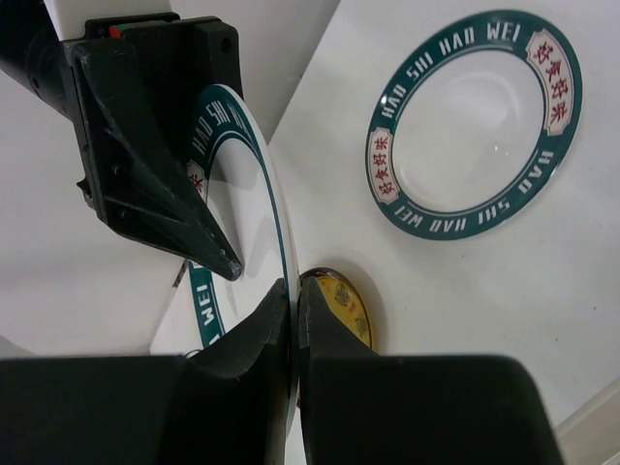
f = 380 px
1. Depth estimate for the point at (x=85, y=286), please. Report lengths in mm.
Approximately 674 millimeters.
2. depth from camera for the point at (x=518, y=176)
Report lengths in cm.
26.5 centimeters, roughly.
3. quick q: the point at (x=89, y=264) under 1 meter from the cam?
Yes
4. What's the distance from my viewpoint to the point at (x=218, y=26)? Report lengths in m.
Estimated at 0.198 meters.
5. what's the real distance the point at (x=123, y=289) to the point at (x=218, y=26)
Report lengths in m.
It's about 0.638 meters.
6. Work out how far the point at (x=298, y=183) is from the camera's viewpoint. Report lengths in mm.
Maybe 481 millimeters.
